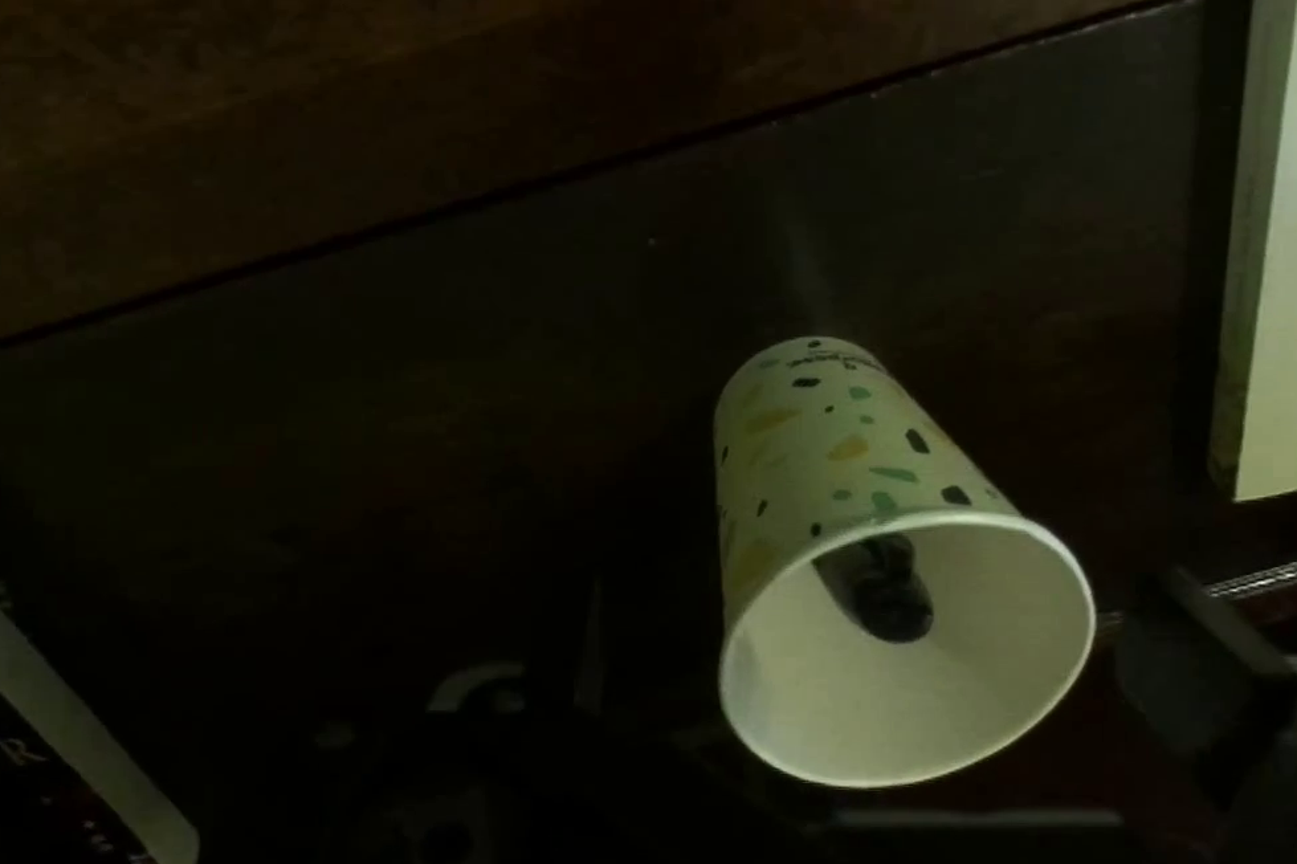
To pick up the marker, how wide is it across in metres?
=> 0.016
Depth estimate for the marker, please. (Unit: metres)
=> 0.193
